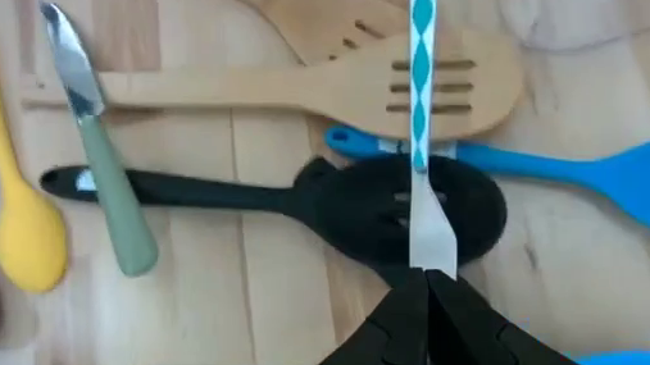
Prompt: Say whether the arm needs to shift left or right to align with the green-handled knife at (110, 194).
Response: Left

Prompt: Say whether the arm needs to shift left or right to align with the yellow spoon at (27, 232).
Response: Left

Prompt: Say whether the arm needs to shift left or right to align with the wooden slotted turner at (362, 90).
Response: Left

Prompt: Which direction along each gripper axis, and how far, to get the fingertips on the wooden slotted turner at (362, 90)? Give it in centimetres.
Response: Left: 2.4 centimetres; up: 4.0 centimetres; forward: 12.8 centimetres

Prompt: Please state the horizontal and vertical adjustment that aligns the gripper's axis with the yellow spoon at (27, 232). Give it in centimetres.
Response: Left: 22.2 centimetres; down: 3.9 centimetres

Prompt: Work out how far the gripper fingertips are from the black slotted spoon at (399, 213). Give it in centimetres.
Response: 8.3 centimetres

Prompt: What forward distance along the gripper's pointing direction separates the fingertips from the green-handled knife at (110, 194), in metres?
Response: 0.105 metres

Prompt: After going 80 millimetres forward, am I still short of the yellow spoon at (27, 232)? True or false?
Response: True

